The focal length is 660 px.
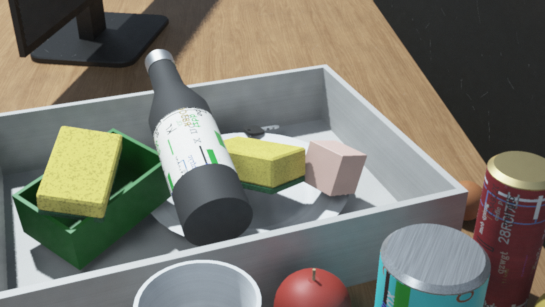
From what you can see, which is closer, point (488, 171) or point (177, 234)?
point (488, 171)

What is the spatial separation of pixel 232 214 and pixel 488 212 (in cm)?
20.3

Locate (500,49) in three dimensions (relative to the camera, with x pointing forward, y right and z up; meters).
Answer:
(1.207, 0.415, 0.189)

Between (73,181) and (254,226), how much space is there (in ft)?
0.585

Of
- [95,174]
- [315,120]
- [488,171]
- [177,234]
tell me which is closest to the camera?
[488,171]

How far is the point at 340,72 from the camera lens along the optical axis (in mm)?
985

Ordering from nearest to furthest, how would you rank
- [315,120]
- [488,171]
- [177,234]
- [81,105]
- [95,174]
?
[488,171] → [95,174] → [177,234] → [81,105] → [315,120]

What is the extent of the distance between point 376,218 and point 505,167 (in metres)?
0.113

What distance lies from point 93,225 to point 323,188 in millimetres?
218

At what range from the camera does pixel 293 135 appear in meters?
0.814

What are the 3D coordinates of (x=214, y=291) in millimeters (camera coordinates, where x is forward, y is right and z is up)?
(481, -42, -100)

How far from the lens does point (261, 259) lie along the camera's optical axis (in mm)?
532

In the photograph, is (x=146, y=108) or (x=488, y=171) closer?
(x=488, y=171)

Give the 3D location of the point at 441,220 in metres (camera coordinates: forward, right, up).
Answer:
(0.586, 0.150, -0.059)

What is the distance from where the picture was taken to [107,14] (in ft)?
3.859

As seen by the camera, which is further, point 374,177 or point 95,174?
point 374,177

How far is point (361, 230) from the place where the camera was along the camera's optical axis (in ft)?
1.826

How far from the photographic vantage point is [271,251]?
532mm

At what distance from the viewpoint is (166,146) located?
58.3cm

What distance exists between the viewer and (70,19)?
0.959 meters

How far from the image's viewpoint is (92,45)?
1.048 metres

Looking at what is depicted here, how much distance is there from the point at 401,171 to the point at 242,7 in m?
0.670

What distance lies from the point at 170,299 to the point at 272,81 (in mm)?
382
